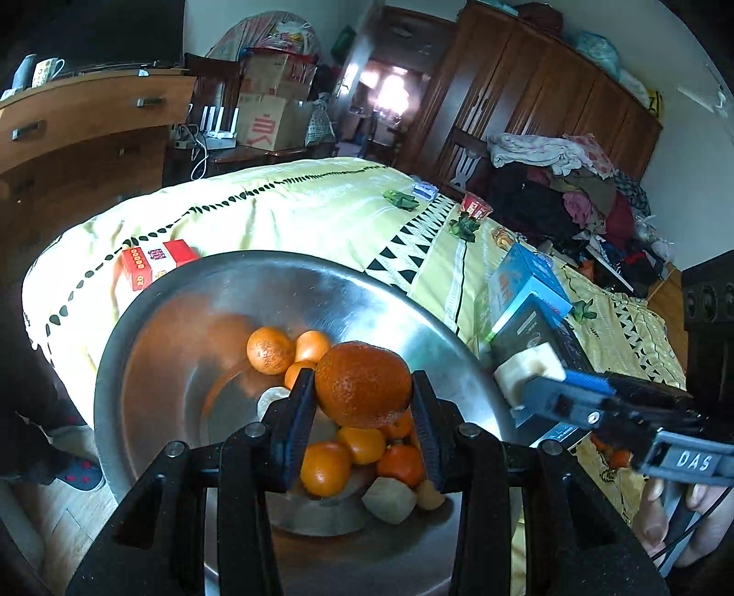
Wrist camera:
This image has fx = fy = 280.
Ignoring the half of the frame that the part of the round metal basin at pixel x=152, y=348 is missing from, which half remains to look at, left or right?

Left

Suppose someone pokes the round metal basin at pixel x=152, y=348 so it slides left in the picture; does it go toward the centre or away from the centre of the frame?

Away from the centre

